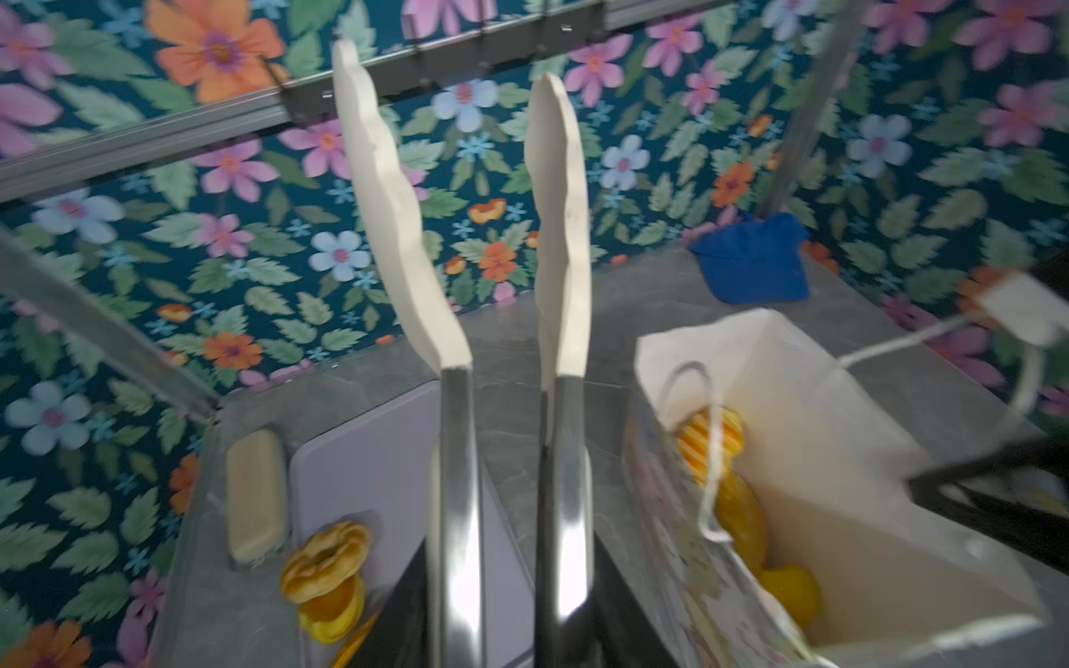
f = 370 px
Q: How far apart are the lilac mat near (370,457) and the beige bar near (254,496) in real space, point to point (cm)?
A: approximately 15.3 cm
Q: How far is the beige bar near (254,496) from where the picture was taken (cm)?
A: approximately 51.4 cm
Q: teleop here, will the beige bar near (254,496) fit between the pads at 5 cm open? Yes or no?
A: no
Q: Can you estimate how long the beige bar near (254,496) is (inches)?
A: approximately 6.9 in
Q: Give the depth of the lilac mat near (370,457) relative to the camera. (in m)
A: approximately 0.568 m
